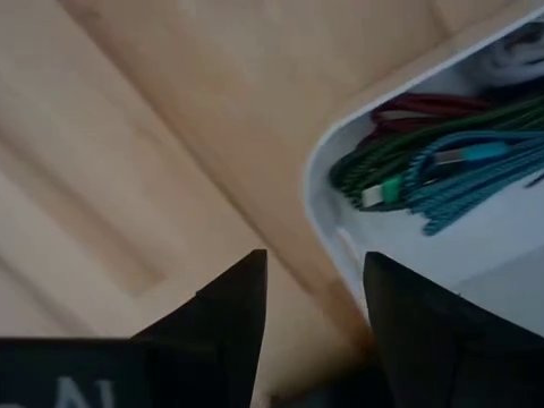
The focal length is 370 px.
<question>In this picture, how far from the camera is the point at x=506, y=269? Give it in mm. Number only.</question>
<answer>209</answer>
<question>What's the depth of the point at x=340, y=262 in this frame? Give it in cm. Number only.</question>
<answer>21.7</answer>
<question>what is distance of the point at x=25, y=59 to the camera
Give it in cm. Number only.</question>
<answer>19.1</answer>
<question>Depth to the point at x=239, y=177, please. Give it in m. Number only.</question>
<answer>0.204</answer>
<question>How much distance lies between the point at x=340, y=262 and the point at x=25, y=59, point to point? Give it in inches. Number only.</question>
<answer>7.9</answer>
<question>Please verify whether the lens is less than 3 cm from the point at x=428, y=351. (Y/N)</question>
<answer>N.</answer>
